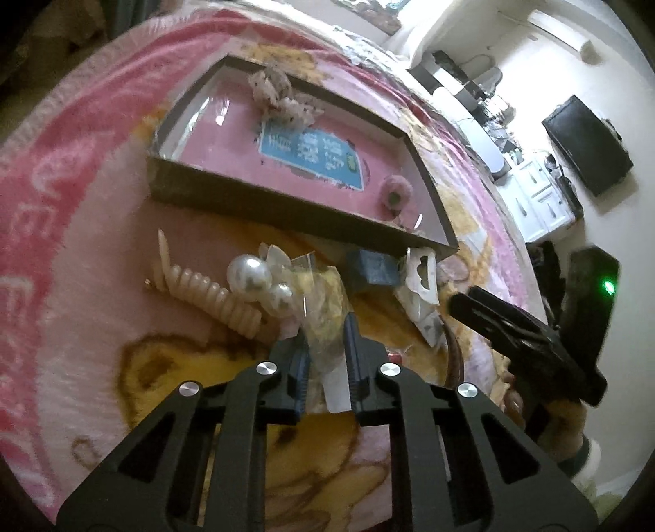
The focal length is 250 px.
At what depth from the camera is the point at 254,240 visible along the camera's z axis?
6.69 inches

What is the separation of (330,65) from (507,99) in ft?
7.379

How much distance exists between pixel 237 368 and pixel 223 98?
10.64 inches

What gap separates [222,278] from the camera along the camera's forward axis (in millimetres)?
145

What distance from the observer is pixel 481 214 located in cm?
51.2

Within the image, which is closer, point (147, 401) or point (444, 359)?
point (147, 401)

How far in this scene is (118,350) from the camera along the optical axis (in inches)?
3.58

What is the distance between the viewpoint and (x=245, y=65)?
23.5 cm

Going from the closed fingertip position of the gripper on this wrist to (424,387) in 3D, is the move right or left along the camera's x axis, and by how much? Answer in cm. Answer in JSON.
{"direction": "right", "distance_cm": 3.0}

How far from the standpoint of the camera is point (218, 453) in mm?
40

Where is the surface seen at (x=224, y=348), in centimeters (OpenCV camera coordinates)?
(-5.5, 4.7, 12.4)

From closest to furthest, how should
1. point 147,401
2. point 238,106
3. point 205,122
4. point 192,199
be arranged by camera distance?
point 147,401, point 192,199, point 205,122, point 238,106

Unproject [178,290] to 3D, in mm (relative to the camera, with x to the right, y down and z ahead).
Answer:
(-80, 16, 118)

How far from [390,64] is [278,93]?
130.1cm

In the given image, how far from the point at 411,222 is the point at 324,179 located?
0.121 m

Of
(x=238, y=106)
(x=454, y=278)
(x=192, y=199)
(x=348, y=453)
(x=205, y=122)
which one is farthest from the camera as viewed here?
(x=454, y=278)

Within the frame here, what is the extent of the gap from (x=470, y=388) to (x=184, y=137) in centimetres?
25.0

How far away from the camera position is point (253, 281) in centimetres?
12.6

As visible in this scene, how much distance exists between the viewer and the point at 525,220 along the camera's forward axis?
124.9cm

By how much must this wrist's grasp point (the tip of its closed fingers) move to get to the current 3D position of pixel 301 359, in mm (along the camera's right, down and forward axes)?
(-9, 0, -47)

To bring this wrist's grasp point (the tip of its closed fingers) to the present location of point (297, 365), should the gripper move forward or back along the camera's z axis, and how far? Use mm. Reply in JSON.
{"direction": "back", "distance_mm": 50}

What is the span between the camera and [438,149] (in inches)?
22.11

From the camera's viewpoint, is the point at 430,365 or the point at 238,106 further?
the point at 238,106

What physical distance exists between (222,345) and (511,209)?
1817 mm

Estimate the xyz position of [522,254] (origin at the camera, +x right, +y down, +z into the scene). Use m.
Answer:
(0.665, -0.022, 0.670)

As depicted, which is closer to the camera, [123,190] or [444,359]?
[123,190]

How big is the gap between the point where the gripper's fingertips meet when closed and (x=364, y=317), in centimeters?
6.4
